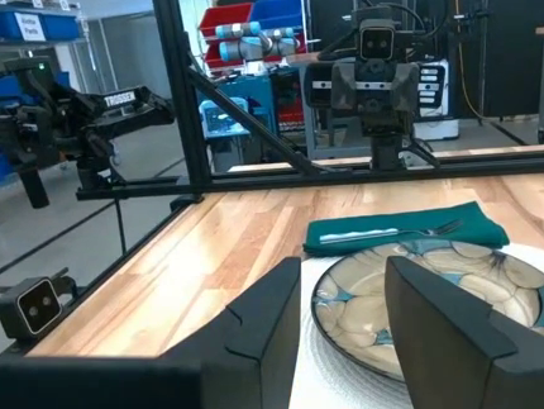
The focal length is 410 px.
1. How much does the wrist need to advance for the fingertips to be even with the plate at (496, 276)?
25.0 cm
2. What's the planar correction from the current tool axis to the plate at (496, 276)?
right 17.6 cm, then down 15.0 cm
